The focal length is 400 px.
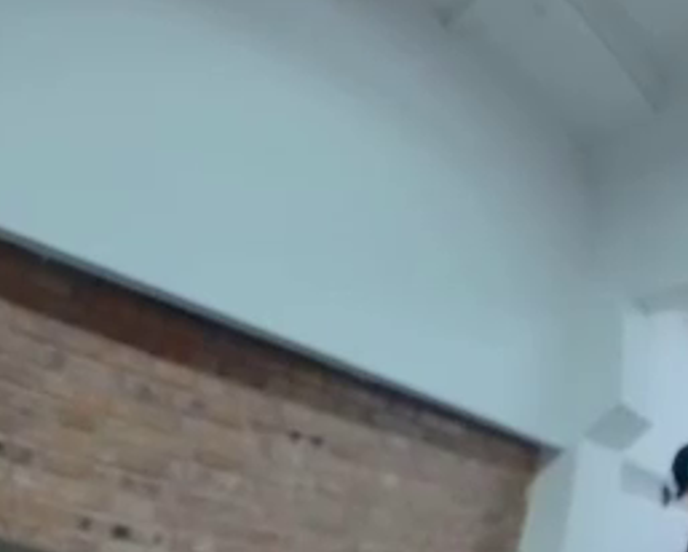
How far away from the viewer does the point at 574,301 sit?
1.670 m

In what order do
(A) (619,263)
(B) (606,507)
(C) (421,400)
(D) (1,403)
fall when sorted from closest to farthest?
(D) (1,403), (C) (421,400), (B) (606,507), (A) (619,263)

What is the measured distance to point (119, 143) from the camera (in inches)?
34.18

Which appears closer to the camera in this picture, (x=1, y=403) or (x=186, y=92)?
(x=1, y=403)

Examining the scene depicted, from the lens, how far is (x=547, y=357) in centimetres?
146.2

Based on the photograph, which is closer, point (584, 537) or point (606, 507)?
point (584, 537)

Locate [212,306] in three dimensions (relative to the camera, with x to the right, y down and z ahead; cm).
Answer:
(-29.2, 6.3, 87.5)

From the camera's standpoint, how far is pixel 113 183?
0.838 meters

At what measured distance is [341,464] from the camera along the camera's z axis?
105.3 cm

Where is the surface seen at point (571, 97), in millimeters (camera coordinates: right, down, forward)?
(1142, -941, 1911)

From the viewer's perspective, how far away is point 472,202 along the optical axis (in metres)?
1.446

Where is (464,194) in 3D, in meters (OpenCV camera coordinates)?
(0.425, -0.297, 1.434)

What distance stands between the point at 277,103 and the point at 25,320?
2.800 feet

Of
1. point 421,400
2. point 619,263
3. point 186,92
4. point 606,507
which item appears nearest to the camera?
point 186,92

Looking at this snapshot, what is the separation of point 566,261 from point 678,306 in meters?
0.558

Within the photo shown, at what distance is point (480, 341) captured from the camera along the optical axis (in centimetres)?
128.2

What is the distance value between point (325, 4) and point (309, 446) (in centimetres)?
146.6

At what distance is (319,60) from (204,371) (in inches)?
39.71

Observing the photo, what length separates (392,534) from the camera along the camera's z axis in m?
1.066

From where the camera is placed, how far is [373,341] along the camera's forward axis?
3.497ft

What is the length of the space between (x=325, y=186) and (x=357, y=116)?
305 millimetres

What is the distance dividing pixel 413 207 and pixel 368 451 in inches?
29.99

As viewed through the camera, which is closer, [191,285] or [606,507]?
[191,285]
